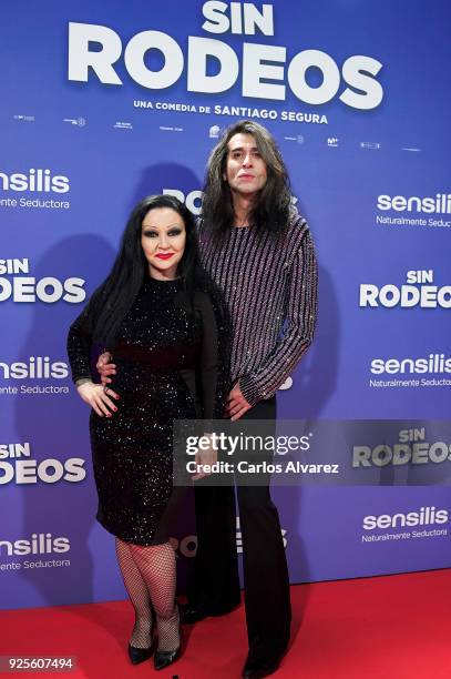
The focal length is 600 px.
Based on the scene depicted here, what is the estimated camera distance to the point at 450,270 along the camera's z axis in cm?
277

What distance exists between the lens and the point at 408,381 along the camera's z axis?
2.75 m

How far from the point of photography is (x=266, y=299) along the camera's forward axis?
204cm

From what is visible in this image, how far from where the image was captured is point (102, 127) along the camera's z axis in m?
2.36

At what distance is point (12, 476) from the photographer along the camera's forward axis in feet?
7.97

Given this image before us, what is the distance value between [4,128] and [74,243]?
19.3 inches

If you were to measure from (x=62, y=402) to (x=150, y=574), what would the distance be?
0.80m

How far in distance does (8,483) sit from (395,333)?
1.77m

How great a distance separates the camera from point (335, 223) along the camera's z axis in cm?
260

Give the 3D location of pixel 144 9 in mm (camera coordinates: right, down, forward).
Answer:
(-314, -1281, 2350)

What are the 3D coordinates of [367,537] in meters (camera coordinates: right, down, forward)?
(0.65, 0.91, 2.79)

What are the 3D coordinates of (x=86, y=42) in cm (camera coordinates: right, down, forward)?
(-53, -113, 230)

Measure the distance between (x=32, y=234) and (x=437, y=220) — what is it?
5.74ft

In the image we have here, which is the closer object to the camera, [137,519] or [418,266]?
[137,519]

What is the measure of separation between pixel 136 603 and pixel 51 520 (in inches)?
22.9

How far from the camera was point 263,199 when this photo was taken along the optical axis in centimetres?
203

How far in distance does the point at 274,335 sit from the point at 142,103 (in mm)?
1090

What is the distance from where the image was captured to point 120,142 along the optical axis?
2.38m

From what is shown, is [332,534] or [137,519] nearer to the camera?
[137,519]

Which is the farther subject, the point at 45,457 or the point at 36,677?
the point at 45,457

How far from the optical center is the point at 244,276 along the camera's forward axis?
2045 millimetres
